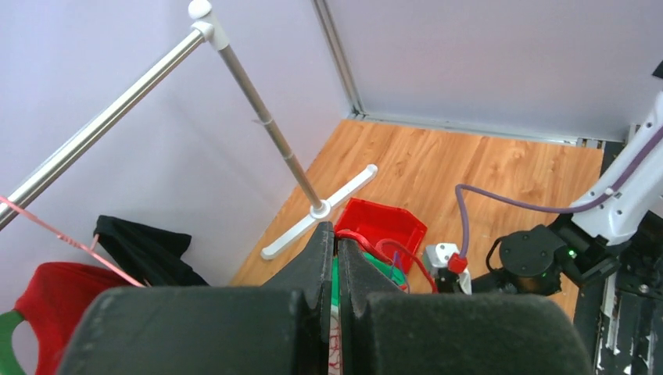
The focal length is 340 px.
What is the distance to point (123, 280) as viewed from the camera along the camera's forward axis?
1.913 feet

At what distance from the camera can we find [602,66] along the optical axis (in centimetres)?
69.7

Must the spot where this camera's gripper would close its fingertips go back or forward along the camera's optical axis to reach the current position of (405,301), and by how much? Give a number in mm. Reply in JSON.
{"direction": "back", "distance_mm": 115}

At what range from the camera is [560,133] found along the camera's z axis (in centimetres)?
85.7

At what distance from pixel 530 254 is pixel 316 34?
78.9 cm

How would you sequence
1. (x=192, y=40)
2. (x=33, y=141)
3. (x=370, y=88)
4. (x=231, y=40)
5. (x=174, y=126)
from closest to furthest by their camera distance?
(x=192, y=40) < (x=33, y=141) < (x=174, y=126) < (x=231, y=40) < (x=370, y=88)

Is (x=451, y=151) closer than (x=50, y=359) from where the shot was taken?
No

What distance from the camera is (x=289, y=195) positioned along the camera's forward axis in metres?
0.976

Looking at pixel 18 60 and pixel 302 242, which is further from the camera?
pixel 302 242

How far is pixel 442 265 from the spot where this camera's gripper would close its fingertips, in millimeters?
311

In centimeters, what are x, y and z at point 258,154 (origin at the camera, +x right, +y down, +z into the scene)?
(-19.9, -9.2, 84.8)

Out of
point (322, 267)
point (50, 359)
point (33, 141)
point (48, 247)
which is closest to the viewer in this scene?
point (322, 267)

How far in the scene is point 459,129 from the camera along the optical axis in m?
0.976

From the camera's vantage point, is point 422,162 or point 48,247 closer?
point 48,247

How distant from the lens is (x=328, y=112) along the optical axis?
3.434ft

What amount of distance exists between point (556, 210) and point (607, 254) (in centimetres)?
8.0

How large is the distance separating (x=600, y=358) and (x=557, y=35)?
612 mm

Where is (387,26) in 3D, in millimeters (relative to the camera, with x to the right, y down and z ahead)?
(128, -422, 864)

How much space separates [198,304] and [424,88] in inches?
39.87

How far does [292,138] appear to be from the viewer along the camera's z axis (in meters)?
0.936

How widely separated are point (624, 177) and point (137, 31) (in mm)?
732

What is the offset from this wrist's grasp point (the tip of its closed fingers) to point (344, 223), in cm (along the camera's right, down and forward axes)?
(1.7, 5.5, 62.7)

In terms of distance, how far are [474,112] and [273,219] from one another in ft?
2.096

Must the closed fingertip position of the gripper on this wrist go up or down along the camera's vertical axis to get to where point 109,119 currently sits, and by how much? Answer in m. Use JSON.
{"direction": "up", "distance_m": 0.099}

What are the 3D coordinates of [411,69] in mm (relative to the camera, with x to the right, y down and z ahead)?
(206, -336, 934)

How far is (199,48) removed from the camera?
663mm

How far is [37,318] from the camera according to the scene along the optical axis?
0.386m
